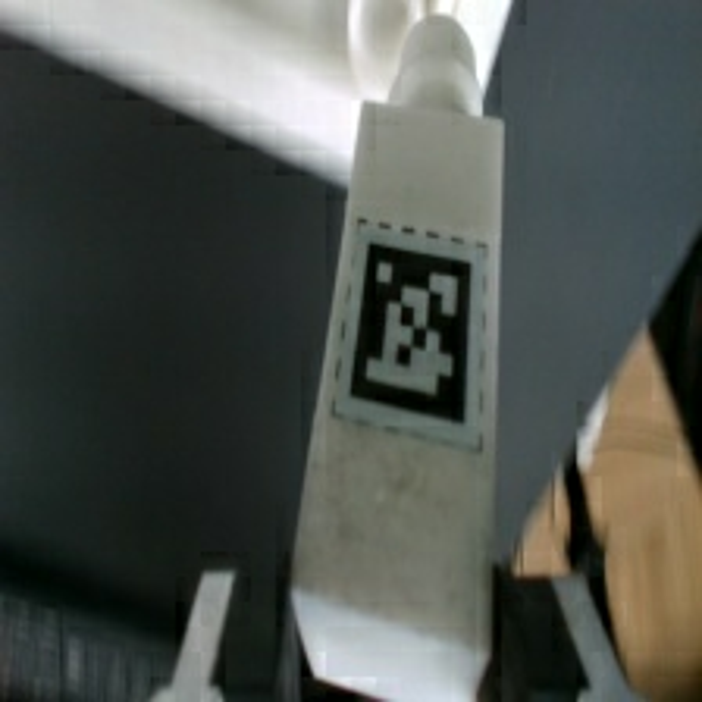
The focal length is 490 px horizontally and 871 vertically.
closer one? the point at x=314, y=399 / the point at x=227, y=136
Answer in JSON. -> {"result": "point at x=227, y=136"}
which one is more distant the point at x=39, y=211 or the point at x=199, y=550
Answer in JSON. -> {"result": "point at x=199, y=550"}
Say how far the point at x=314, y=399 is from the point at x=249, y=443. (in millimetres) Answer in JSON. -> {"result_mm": 55}
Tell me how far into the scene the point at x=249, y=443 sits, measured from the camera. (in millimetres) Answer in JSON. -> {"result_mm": 354}
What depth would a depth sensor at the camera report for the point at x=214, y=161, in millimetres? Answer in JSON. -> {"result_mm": 271}
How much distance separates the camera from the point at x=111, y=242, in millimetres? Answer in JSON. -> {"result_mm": 292}
